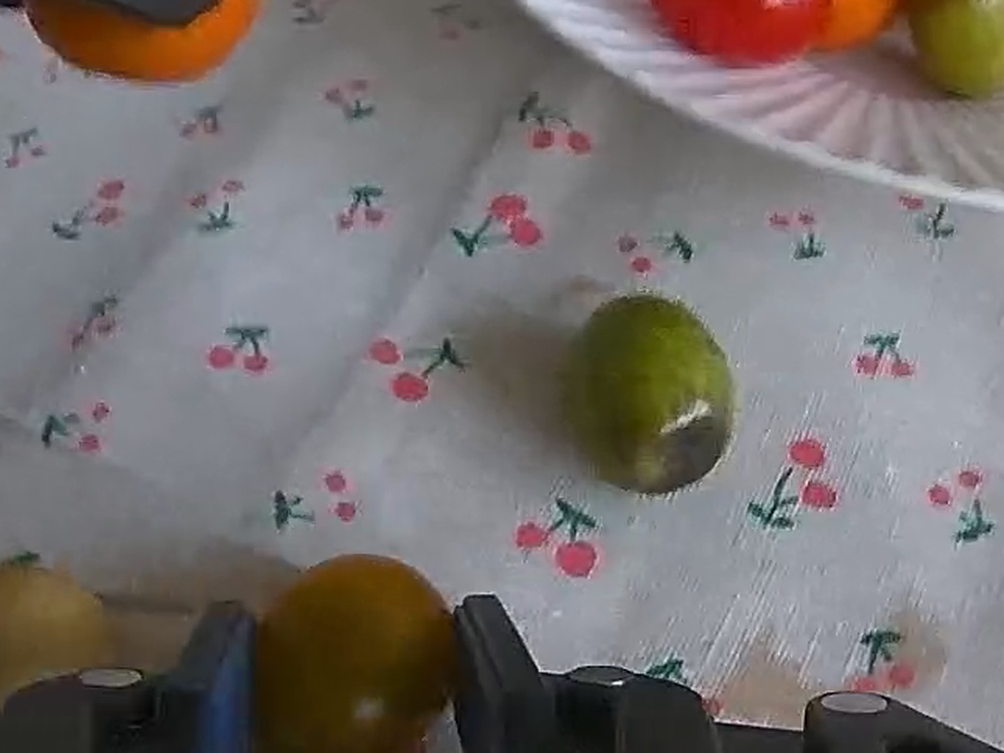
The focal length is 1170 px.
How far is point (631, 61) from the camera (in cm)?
19.5
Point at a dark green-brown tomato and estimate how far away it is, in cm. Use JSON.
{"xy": [354, 660], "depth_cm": 12.8}
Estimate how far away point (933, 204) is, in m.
0.218
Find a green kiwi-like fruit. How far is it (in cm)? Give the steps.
Position in the image: (651, 394)
Opposite edges: (605, 302), (691, 484)
Size in pixels = √((691 − 605)² + (484 − 302)²) = 201 px
True size ≈ 3.2 cm
Depth = focal length × true size ÷ size in pixels = 1170 × 3.2 ÷ 201 = 18.6 cm
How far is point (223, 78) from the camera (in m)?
0.264
